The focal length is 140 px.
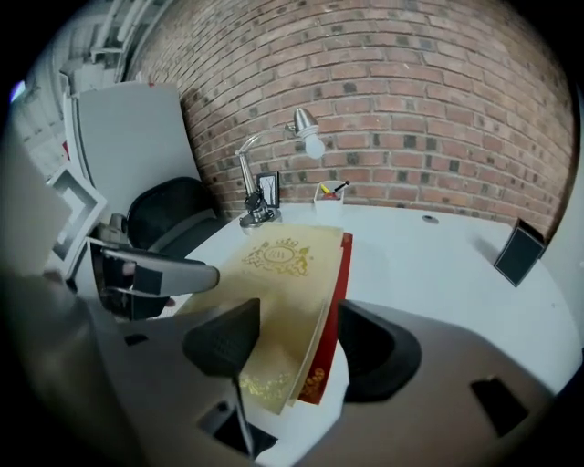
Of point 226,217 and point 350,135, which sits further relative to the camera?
point 226,217

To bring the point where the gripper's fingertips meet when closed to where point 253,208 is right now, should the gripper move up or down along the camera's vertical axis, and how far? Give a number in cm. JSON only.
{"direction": "up", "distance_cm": 12.7}

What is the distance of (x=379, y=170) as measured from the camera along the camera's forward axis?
1.316 feet

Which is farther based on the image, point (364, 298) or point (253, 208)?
point (253, 208)

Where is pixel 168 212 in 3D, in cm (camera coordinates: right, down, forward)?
(-54.6, -8.4, 46.1)

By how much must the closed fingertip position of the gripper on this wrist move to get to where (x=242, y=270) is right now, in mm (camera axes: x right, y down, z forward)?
(-50, -13, 30)

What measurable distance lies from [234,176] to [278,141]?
0.296 metres

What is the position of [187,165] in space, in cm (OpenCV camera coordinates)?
(-54.0, -33.4, 54.0)

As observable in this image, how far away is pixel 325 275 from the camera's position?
12.1 centimetres

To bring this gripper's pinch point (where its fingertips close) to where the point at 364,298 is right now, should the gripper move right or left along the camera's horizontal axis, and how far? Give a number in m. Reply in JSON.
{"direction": "right", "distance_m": 0.120}

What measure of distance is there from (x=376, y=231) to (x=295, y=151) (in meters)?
0.392

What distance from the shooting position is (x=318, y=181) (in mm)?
504

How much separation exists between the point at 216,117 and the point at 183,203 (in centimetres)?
43.0

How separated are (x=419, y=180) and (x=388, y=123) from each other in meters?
0.213

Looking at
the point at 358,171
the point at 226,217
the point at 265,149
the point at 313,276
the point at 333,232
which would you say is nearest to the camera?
the point at 313,276

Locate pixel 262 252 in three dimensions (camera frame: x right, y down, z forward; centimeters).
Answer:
(-3.8, 2.2, 15.0)

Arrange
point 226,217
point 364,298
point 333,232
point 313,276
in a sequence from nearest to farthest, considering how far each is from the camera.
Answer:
point 313,276
point 333,232
point 364,298
point 226,217

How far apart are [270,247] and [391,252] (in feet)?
0.897

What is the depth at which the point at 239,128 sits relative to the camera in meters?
0.477

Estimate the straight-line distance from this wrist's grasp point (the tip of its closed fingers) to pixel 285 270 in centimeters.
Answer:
2.9

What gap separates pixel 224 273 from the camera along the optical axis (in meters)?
0.136

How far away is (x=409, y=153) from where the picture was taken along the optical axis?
0.331m

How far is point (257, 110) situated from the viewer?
1.365ft

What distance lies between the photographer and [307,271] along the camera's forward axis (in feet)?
0.414

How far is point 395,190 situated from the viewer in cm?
41.2

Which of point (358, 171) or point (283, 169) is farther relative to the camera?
point (283, 169)

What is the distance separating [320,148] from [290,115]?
242 mm
